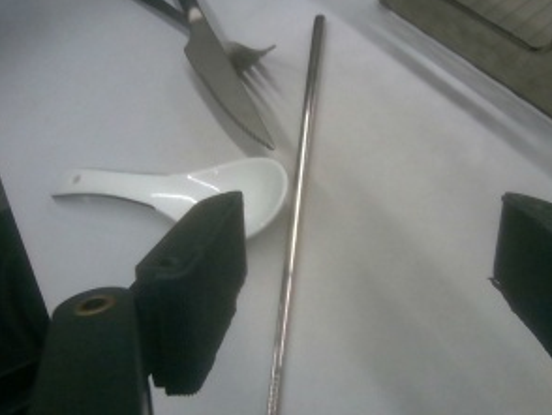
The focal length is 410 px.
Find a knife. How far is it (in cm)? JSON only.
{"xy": [205, 53], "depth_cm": 23.0}
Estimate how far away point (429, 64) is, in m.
0.224
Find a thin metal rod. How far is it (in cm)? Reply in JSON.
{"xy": [310, 94], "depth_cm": 22.3}
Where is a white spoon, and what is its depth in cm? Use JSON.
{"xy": [256, 175], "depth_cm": 18.5}
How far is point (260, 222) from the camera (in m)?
0.167
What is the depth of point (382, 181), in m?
0.193
